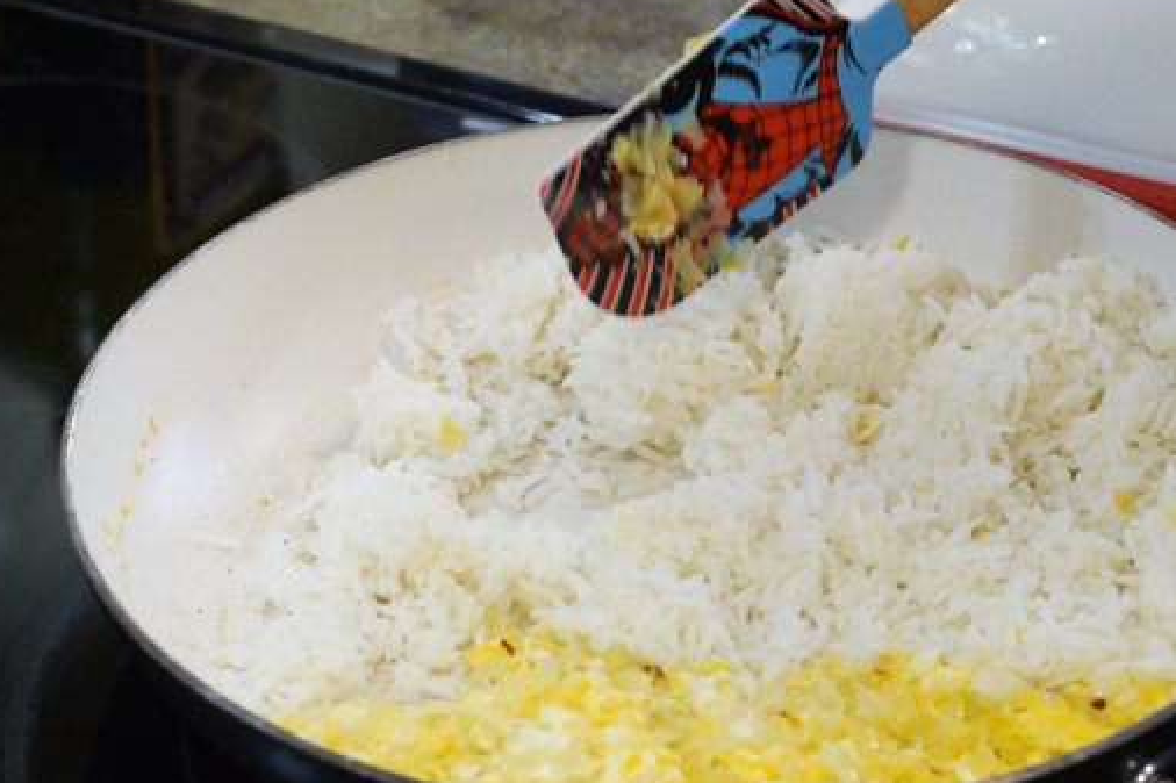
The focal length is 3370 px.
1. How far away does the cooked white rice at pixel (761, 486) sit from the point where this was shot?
81.0 centimetres
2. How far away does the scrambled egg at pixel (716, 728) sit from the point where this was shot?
73.6 centimetres
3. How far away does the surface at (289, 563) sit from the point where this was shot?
80.5 centimetres
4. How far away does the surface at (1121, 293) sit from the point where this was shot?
83.9 centimetres
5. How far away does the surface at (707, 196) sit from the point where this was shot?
80.5 centimetres
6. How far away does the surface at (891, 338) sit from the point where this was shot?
84.5 centimetres
